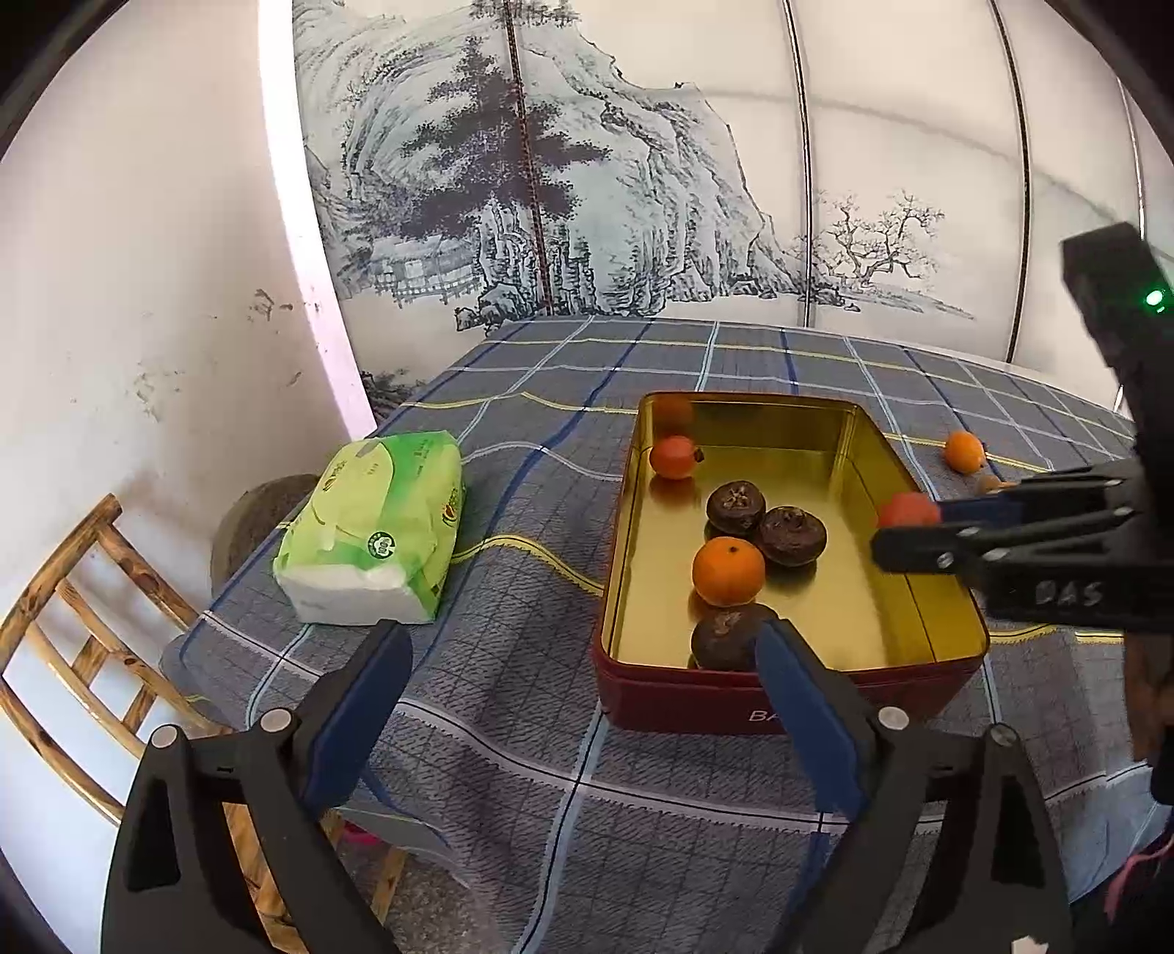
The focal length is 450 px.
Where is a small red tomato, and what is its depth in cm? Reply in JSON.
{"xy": [673, 457], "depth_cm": 30.8}
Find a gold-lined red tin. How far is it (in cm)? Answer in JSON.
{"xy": [947, 632], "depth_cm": 16.2}
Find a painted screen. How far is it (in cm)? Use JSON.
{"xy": [588, 162], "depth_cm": 62.9}
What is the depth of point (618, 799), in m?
0.154
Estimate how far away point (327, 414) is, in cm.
97.2
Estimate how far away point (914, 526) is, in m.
0.134
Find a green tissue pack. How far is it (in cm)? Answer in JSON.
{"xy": [375, 529], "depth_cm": 23.4}
